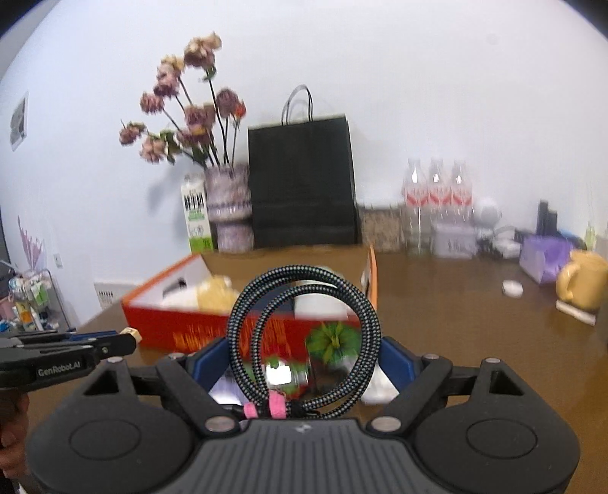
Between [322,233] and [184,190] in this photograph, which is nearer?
[322,233]

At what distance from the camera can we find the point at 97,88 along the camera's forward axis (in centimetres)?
74.8

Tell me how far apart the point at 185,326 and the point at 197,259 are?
0.768ft

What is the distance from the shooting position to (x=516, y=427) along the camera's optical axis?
4.4cm

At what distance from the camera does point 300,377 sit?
241mm

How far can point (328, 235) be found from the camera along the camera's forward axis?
0.66 m

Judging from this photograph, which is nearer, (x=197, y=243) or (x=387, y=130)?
(x=387, y=130)

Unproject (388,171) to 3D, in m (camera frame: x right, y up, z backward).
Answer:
(0.217, 0.267, -0.683)

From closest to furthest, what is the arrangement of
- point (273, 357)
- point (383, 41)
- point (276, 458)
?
point (276, 458), point (273, 357), point (383, 41)

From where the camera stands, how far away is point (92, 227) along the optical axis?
1.01m

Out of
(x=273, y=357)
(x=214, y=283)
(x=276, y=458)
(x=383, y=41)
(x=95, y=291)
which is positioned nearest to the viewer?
(x=276, y=458)

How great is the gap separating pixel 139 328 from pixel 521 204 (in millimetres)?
922

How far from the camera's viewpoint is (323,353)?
0.921ft

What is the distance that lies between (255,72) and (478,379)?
2.827 ft

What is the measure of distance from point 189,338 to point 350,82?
0.70 metres

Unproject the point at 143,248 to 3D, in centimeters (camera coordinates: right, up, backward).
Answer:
(-62.8, 10.1, -96.7)

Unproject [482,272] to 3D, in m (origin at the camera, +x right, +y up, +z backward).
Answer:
(0.356, 0.004, -0.488)

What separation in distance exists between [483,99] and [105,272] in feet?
5.18

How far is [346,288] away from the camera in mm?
134

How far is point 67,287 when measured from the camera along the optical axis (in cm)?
123.0

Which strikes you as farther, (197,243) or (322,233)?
(197,243)

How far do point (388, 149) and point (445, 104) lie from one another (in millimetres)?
212

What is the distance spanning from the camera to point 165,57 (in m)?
0.47
